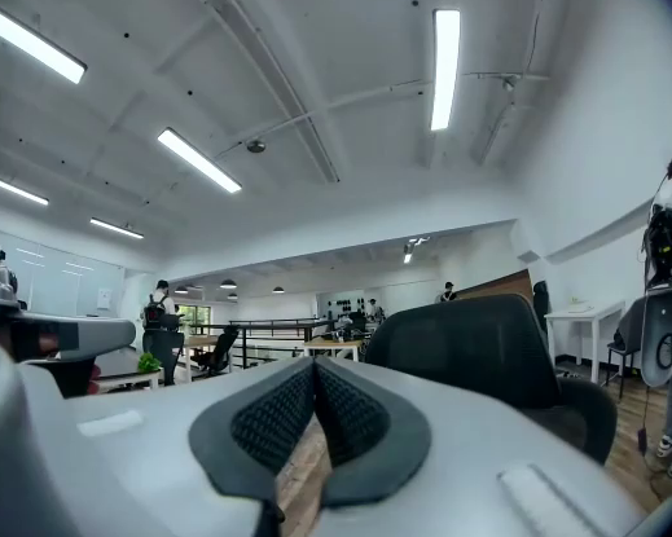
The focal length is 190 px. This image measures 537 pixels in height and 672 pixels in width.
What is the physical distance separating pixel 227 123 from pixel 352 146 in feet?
6.28

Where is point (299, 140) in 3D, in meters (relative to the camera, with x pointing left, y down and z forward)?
(0.518, -1.948, 2.599)

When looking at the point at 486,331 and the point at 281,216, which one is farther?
the point at 281,216

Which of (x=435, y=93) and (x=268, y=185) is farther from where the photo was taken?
(x=268, y=185)

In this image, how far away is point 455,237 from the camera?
16.006 feet

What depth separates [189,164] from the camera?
2616mm

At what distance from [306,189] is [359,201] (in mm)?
1094

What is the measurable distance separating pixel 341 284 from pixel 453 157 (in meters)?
3.66

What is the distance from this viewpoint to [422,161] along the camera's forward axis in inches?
121.37

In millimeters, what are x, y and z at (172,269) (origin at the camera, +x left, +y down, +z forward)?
(4443, 75, 4316)

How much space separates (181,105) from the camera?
1600mm

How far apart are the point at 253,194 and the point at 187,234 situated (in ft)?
8.05

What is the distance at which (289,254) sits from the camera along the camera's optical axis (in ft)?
11.18

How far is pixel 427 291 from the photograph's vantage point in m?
4.78

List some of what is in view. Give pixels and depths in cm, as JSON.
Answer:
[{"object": "chair", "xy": [471, 342], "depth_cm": 28.0}]

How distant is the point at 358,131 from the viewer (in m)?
2.49

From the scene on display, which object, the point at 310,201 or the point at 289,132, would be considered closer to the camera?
the point at 289,132

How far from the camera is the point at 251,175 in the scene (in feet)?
10.43
